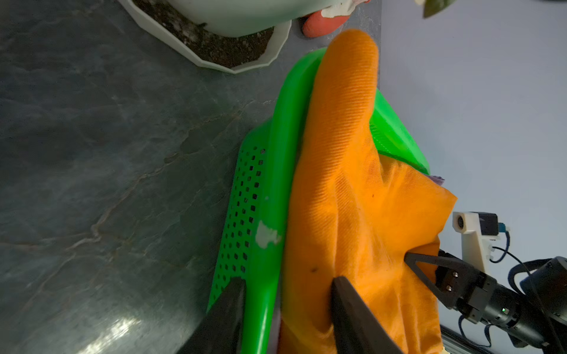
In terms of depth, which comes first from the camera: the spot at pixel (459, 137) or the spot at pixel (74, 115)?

The spot at pixel (74, 115).

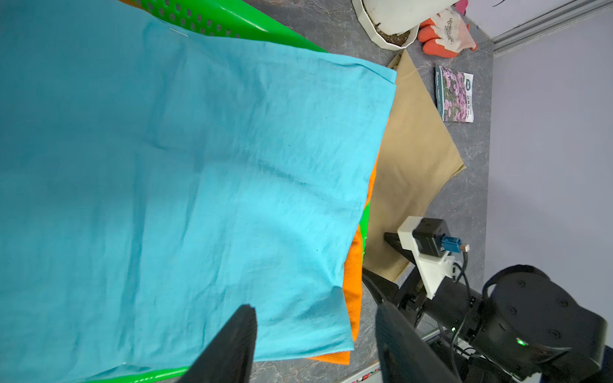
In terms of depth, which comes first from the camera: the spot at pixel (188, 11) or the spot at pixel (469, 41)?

The spot at pixel (188, 11).

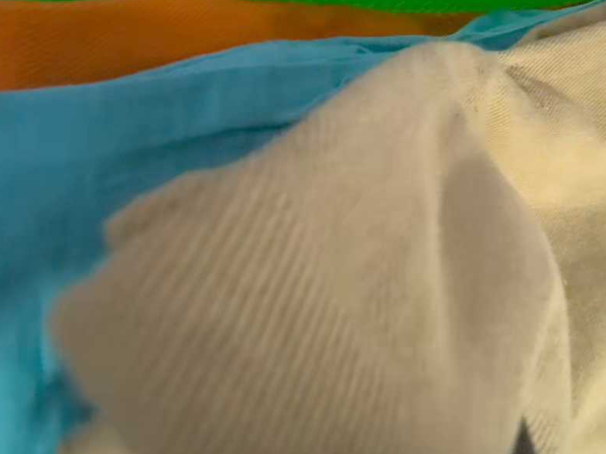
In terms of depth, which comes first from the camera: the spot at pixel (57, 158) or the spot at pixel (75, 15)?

The spot at pixel (57, 158).

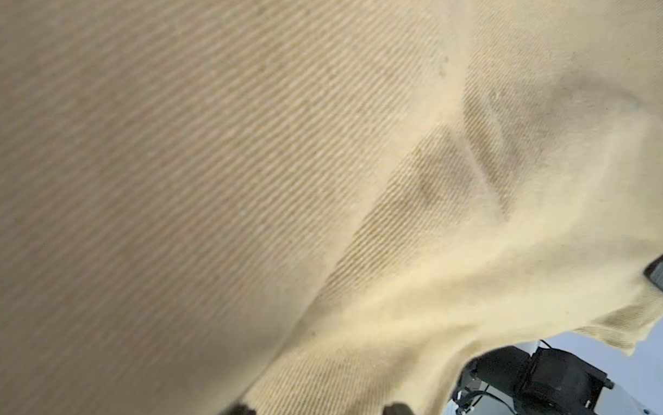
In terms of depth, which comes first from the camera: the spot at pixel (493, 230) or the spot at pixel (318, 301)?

The spot at pixel (318, 301).

